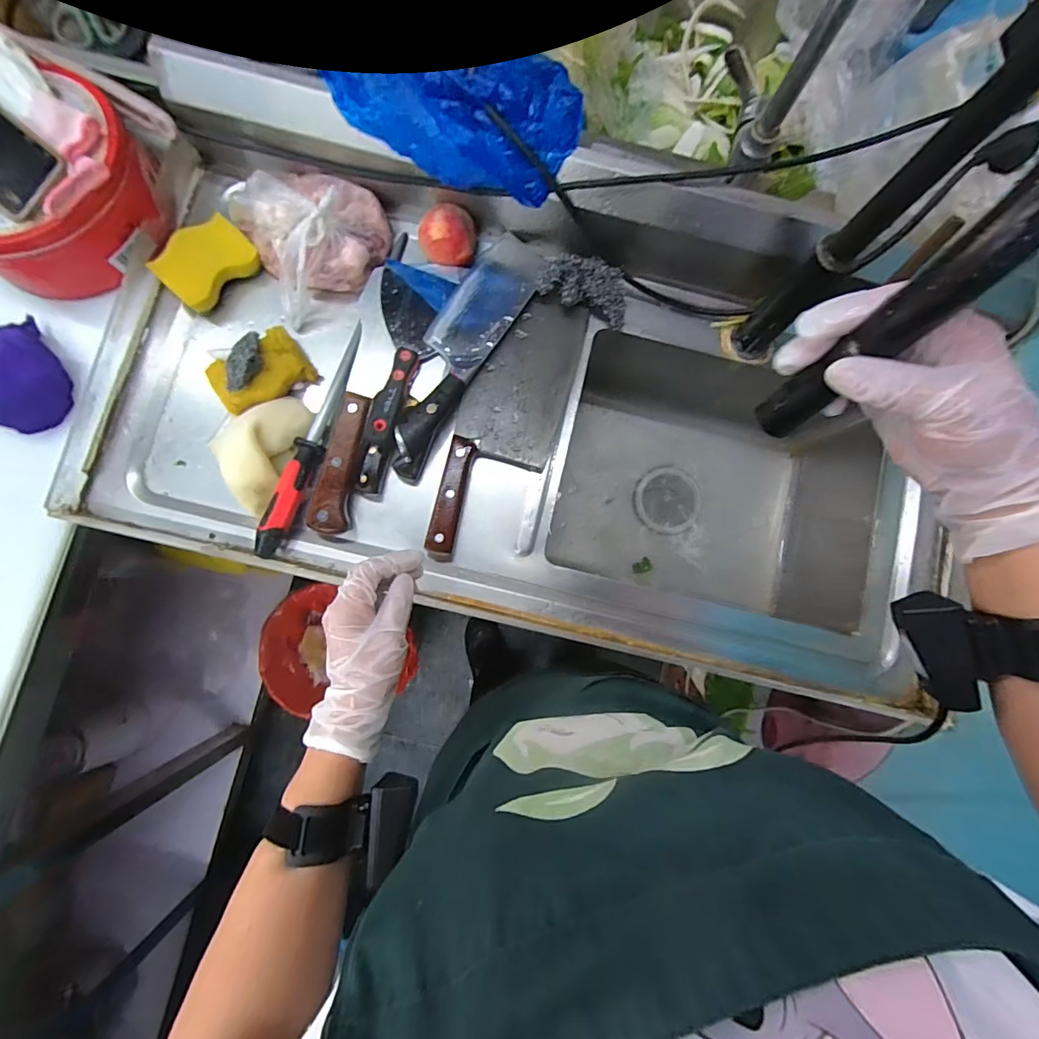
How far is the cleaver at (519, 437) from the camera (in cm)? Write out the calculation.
Endpoints: (519, 321), (450, 561)
Physical size ≈ 30.1 cm
Size in pixels = sqrt((519 - 450)^2 + (561 - 321)^2) = 250 px
Focal length ≈ 470 px
Distance = focal length * physical size / size in pixels = 470 * 30.1 / 250 = 56.6 cm
